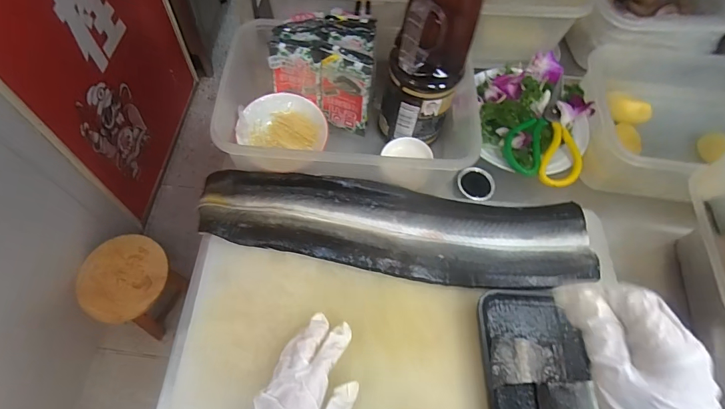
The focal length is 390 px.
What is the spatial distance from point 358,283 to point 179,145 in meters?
1.233

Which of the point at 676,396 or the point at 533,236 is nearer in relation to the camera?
the point at 676,396

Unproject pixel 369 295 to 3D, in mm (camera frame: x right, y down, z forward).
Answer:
(8, 116, 506)

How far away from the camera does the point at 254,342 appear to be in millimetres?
466

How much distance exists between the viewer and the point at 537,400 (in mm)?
450

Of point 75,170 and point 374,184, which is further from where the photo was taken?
point 75,170

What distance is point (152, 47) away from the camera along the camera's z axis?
127.7 cm

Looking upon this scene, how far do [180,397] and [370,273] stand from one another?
265 millimetres

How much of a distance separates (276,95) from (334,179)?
0.540 feet

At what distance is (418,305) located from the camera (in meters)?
0.502

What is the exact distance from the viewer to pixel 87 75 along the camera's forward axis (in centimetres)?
96.1

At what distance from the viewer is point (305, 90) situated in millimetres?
579

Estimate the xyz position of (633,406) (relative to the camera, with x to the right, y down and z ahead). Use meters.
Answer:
(0.168, 0.125, 0.260)

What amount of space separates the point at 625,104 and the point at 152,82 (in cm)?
134.1

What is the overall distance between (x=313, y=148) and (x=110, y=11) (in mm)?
859

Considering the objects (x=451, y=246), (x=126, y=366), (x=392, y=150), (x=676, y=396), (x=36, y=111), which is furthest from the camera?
(x=126, y=366)

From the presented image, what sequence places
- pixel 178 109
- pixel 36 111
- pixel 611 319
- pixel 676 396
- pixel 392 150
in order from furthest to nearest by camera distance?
pixel 178 109 → pixel 36 111 → pixel 392 150 → pixel 611 319 → pixel 676 396

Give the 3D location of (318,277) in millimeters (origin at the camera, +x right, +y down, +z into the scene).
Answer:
(-59, 95, 511)

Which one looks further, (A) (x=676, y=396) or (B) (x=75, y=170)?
(B) (x=75, y=170)

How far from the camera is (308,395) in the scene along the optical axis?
1.303 feet

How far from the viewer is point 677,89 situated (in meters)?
0.672

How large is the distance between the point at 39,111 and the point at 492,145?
96.7 cm

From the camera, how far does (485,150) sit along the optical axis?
600mm
